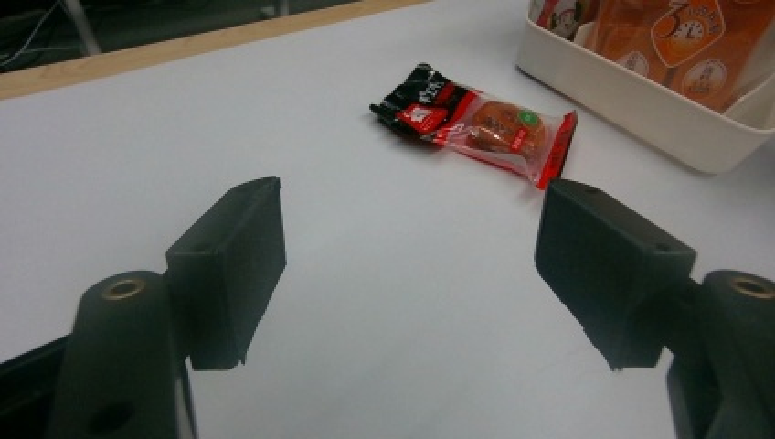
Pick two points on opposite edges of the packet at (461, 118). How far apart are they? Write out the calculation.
Physical size ≈ 15.0 cm
Opposite edges: (389, 94), (566, 153)
Apparent size = sqrt((566 - 389)^2 + (153 - 94)^2) = 187 px
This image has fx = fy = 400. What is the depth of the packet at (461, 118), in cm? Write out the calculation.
Distance from the camera = focal length * physical size / apparent size = 400 * 15.0 / 187 = 32.1 cm
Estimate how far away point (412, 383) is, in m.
0.190
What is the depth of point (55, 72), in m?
0.327
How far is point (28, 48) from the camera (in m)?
1.420
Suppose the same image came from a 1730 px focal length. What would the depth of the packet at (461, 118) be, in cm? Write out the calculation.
Distance from the camera = focal length * physical size / apparent size = 1730 * 15.0 / 187 = 138.8 cm
